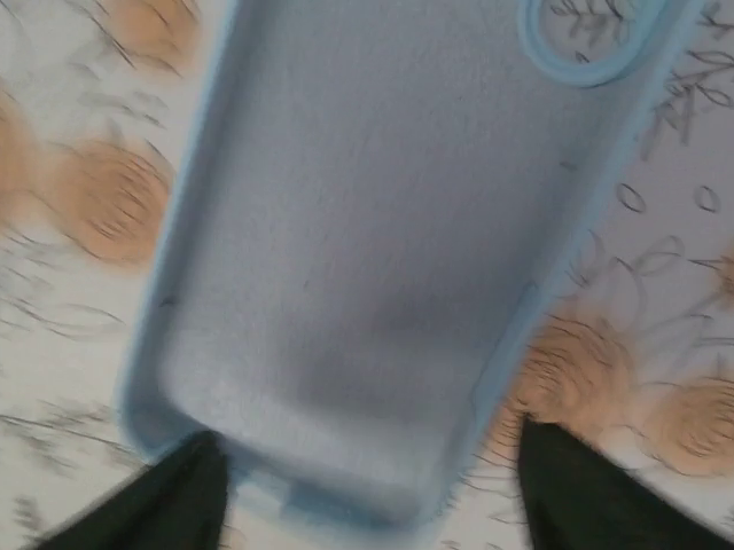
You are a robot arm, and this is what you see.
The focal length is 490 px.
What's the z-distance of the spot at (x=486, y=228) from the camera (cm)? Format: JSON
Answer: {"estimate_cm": 10.5}
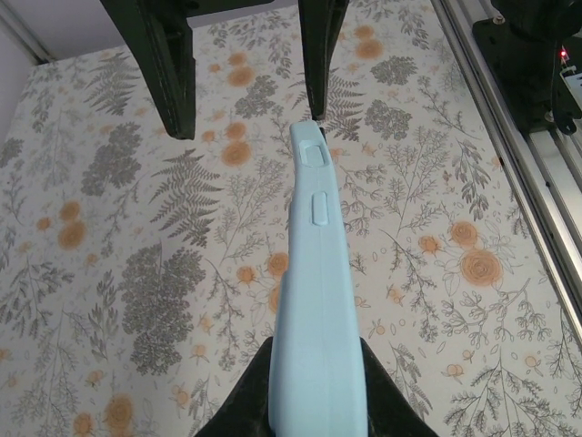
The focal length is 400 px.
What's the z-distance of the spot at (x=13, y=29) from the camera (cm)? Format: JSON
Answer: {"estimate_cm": 69.9}
